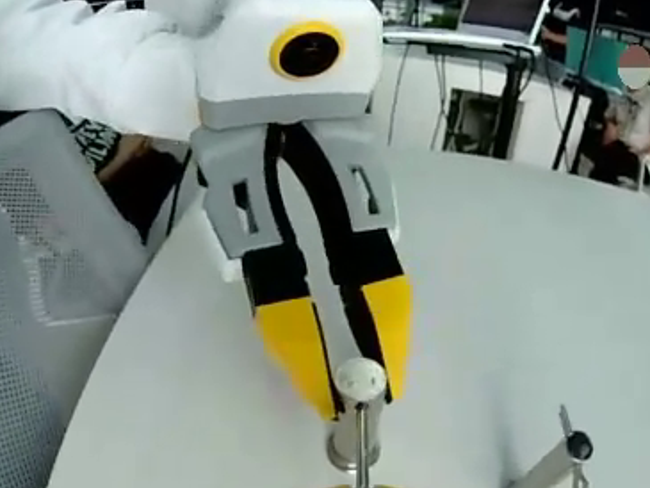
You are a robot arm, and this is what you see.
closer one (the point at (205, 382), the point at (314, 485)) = point at (314, 485)
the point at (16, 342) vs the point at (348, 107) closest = point at (348, 107)
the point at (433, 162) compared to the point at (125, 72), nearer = point at (125, 72)
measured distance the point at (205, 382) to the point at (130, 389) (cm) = 4.8
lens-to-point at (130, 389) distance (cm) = 19.0
